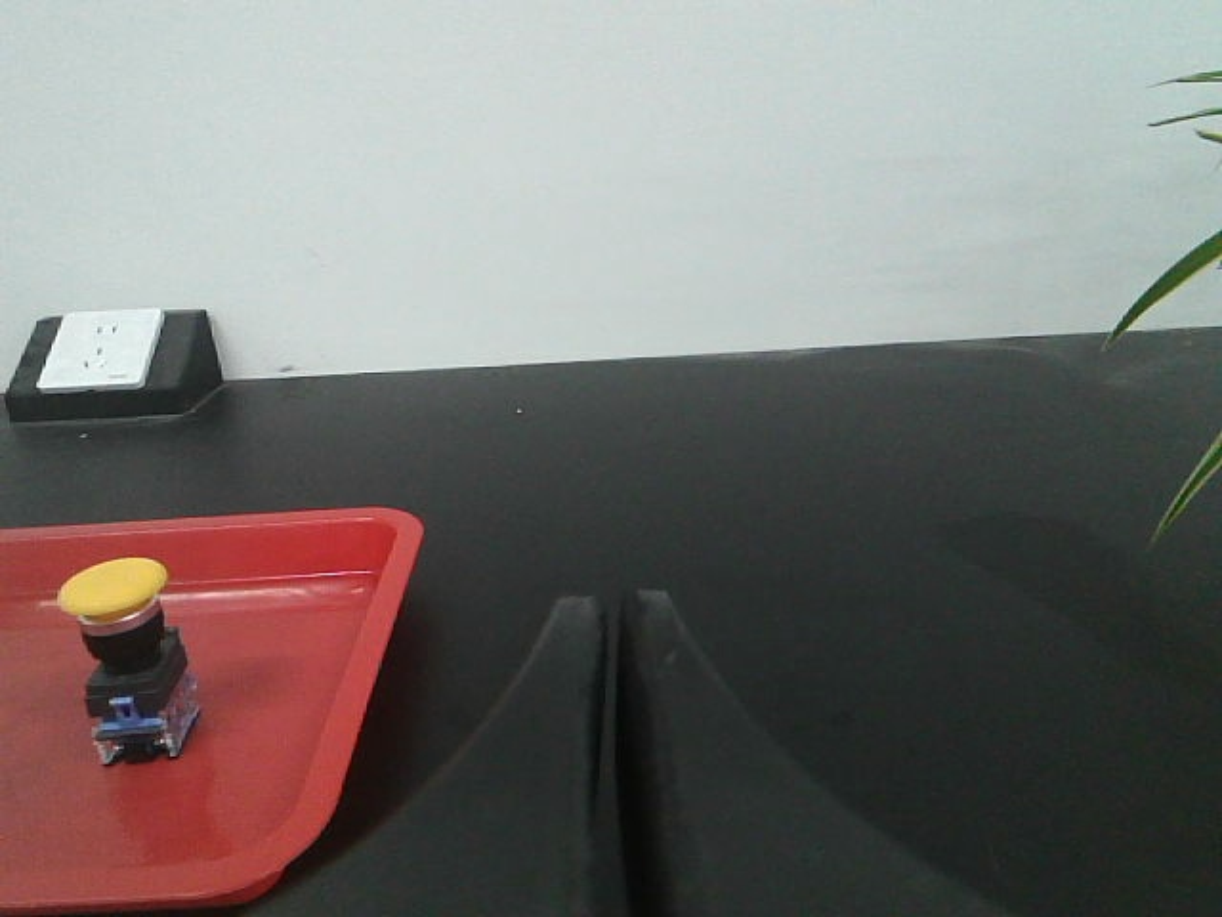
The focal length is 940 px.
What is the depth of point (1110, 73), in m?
0.80
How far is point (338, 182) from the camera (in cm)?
82.1
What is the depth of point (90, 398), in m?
0.79
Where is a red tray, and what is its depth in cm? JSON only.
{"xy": [281, 600], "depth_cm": 50.3}
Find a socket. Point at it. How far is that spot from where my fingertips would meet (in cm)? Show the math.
Where the fingertips would meet: at (612, 663), depth: about 12.0 cm
Socket: at (100, 348), depth: about 81.1 cm
Forward = object depth - fingertip depth = 81.1 - 12.0 = 69.1 cm
Right of the fingertips: about -43.6 cm
Down from the fingertips: about -9.8 cm
Total distance = sqrt(forward^2 + right^2 + down^2) = sqrt(69.1^2 + (-43.6)^2 + (-9.8)^2) = 82.3 cm
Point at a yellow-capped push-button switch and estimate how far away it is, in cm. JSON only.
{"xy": [107, 591], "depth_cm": 37.0}
